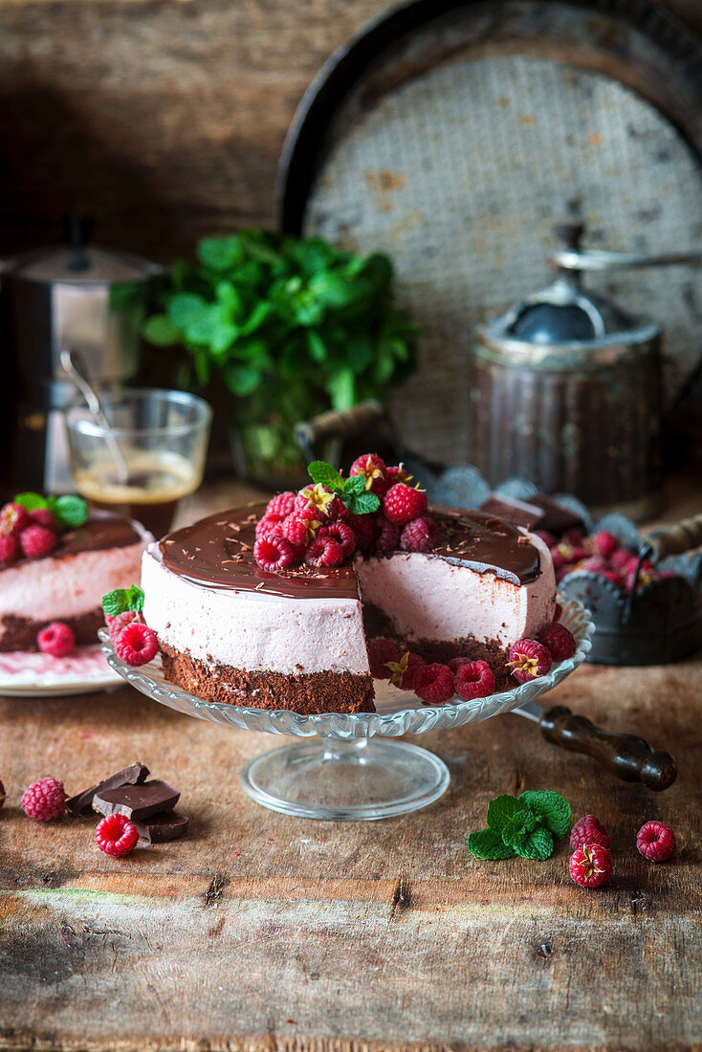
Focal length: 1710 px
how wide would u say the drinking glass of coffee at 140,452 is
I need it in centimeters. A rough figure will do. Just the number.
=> 8
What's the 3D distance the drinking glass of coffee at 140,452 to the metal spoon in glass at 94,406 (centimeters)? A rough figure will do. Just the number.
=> 4
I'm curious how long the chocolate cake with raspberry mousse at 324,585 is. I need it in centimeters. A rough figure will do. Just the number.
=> 18
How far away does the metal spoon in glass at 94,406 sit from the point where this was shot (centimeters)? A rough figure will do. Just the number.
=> 101
